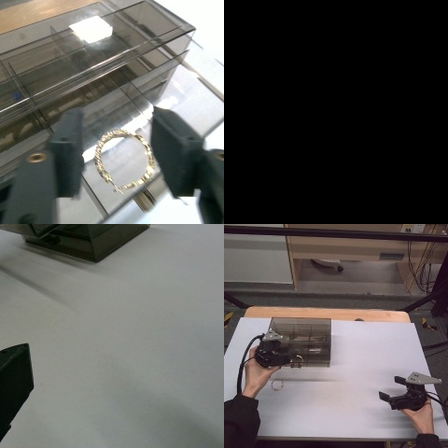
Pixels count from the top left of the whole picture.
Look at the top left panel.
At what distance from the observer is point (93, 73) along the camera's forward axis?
0.143 meters

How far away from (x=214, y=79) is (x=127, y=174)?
0.640ft

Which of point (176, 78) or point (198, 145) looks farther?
point (176, 78)

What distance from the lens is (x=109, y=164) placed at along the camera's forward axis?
0.215 m

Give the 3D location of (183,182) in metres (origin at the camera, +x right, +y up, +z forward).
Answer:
(0.026, -0.026, 0.077)

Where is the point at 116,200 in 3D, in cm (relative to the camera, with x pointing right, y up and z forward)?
(0.4, -8.6, 19.7)

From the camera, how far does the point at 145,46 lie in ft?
0.547

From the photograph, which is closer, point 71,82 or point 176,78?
point 71,82

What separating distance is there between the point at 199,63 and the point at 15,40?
0.263m

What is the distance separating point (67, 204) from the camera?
18.9 cm

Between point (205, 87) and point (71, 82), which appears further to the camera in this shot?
point (205, 87)

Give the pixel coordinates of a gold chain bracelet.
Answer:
(125, 162)

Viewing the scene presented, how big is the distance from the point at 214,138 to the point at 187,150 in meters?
0.201

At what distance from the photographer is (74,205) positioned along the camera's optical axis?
18.9cm

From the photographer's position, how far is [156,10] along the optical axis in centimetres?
20.1

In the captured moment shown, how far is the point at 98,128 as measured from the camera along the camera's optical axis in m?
0.223

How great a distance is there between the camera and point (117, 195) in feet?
0.655

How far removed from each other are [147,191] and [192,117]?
16.5 cm
